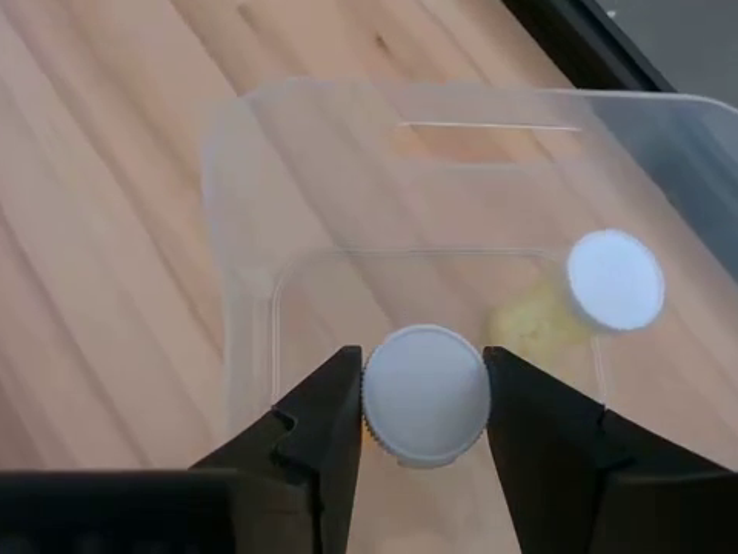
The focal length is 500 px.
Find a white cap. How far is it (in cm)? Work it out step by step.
Location: (426, 382)
Edges: (425, 325), (425, 467)
Apparent span = 467 - 325 = 142 px
Physical span ≈ 2.7 cm
Distance = focal length · physical span / apparent span = 500 · 2.7 / 142 = 9.5 cm
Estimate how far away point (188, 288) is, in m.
0.17
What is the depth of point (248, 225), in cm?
18.3
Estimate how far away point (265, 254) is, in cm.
18.1
